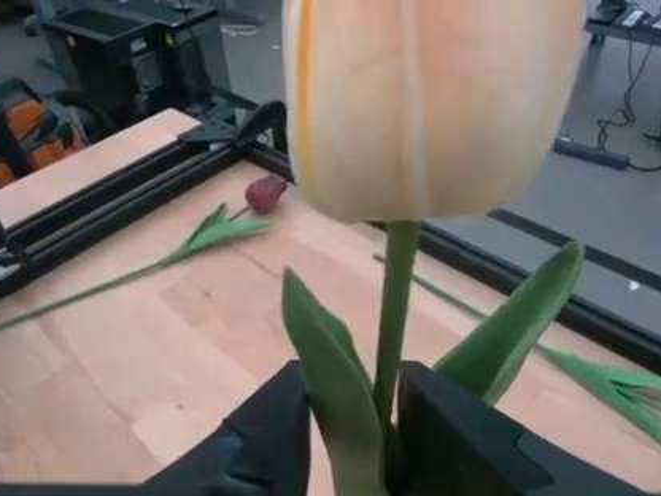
tool tip to the stem located at (404, 231), distance please
roughly 3.7 cm
tool tip to the long leaf located at (583, 372), distance please
roughly 34.6 cm
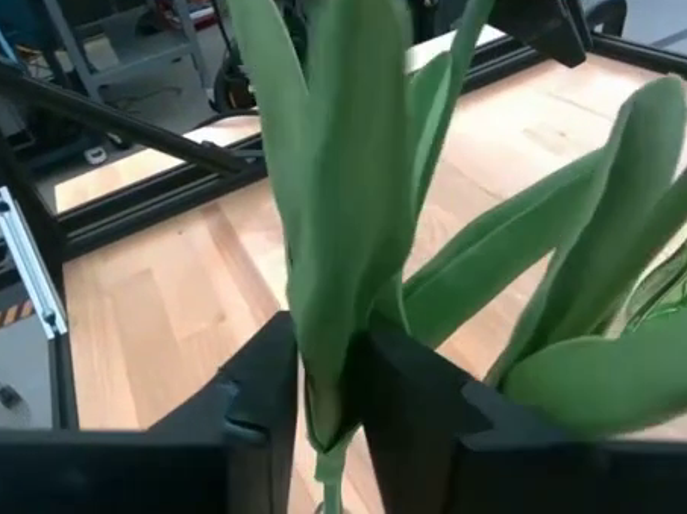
tool tip to the leaf located at (608, 385), distance please
roughly 5.3 cm
